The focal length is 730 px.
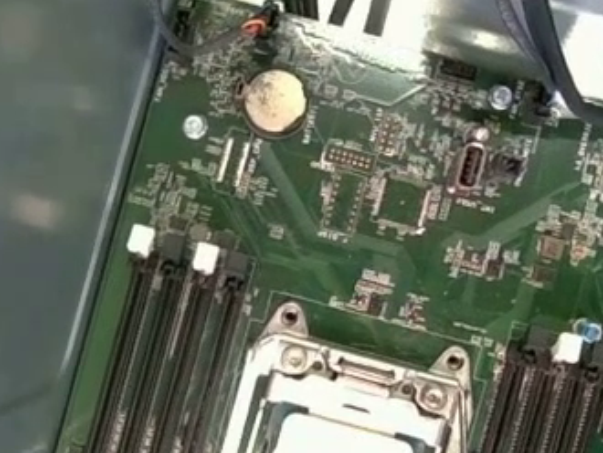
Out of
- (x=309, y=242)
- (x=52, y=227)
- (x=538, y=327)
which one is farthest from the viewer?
(x=309, y=242)

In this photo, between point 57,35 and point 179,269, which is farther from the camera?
point 179,269

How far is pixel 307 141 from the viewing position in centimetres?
23.9

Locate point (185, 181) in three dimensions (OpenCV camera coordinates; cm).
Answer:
(-3.8, -1.4, 23.9)

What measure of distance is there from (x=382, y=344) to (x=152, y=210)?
8.7 centimetres

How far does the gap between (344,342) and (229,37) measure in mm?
102

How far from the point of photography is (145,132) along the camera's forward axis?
9.50 inches

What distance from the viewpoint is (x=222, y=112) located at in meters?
0.241

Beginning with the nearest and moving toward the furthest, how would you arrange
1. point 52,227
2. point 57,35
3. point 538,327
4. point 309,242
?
point 57,35 → point 52,227 → point 538,327 → point 309,242

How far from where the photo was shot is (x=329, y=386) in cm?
22.8

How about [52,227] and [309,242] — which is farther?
[309,242]

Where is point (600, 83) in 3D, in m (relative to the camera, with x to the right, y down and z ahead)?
(0.104, -0.050, 0.251)

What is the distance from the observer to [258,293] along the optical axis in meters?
0.237

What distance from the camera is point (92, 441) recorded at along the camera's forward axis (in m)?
0.230

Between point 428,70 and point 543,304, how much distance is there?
0.086 metres

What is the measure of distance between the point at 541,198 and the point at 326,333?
8.4cm

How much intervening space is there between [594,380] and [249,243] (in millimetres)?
117

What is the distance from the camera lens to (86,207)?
8.46 inches

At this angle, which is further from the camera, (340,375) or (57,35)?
(340,375)

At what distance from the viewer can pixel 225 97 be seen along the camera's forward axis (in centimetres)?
24.1

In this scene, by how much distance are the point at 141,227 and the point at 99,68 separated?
4.9cm

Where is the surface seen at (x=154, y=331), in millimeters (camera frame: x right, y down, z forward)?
(-47, 33, 231)

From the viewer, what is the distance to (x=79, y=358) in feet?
0.785
